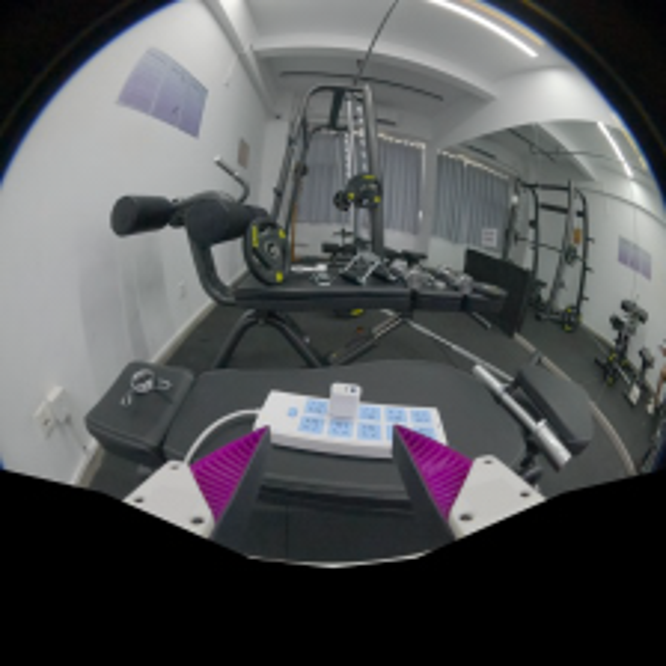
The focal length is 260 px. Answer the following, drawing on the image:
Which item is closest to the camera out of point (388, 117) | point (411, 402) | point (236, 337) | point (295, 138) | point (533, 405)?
point (411, 402)

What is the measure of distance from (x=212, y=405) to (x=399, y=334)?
1.797m

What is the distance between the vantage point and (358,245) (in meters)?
2.340

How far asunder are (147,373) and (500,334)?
274.0 cm

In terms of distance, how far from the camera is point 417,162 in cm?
383.5

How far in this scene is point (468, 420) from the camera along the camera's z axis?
43.4 cm

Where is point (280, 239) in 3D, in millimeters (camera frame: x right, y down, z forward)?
(-200, -355, 939)

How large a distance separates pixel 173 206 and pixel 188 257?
0.938 m

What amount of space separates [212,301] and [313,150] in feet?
10.848

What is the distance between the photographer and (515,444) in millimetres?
370

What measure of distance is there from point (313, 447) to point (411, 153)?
5.051 meters

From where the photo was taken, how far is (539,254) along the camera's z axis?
12.172ft

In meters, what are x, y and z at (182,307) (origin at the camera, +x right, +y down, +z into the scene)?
(-1.052, -0.170, 1.597)

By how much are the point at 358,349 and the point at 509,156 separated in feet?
18.281

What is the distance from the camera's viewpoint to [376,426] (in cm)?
38.4

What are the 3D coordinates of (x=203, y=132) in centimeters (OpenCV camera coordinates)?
(-94.6, -145.5, 126.4)

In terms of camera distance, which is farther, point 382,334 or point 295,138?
point 295,138

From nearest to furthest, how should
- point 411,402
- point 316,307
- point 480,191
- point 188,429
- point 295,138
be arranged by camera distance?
point 188,429 < point 411,402 < point 316,307 < point 295,138 < point 480,191

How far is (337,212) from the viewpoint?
4.156 meters

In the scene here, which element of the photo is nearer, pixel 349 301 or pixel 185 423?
pixel 185 423

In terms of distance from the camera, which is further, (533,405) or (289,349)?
(289,349)

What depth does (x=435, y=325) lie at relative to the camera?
2303mm

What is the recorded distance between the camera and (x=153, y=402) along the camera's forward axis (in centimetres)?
40.8
